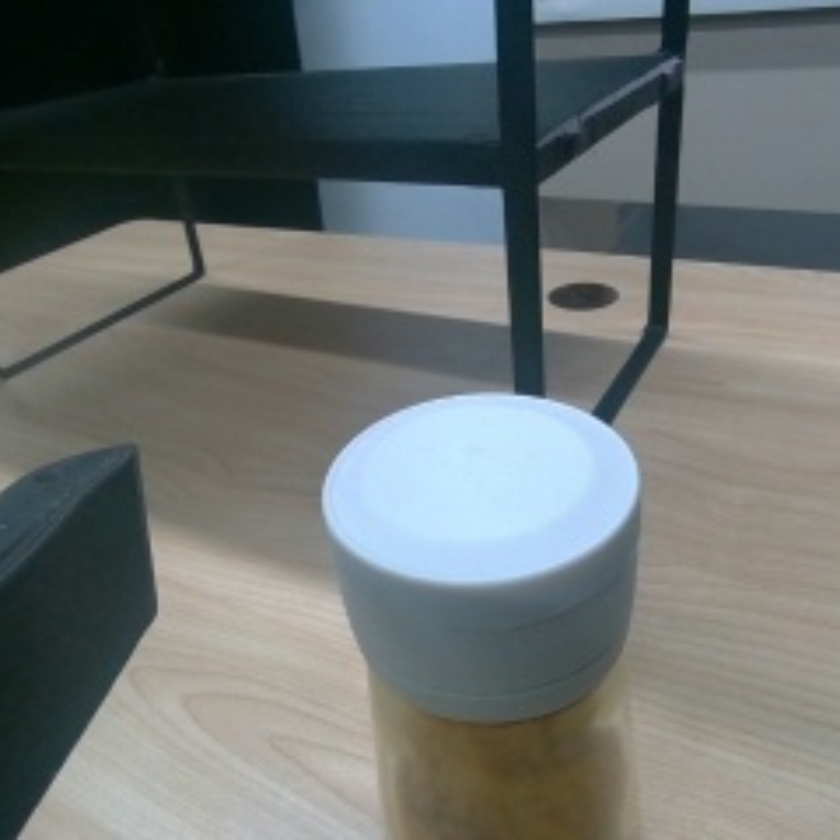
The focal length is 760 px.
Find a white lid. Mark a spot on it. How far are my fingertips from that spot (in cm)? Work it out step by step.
Where the fingertips would meet: at (503, 464), depth ≈ 11.2 cm
White lid: at (484, 484), depth ≈ 13.6 cm
Forward = object depth - fingertip depth = 13.6 - 11.2 = 2.4 cm
Right of the fingertips ≈ -0.1 cm
Down from the fingertips ≈ 0.5 cm
Distance = √(forward² + right² + down²) = √(2.4² + (-0.1)² + 0.5²) = 2.5 cm
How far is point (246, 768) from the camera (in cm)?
31.1
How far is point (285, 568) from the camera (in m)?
0.416
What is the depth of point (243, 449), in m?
0.525
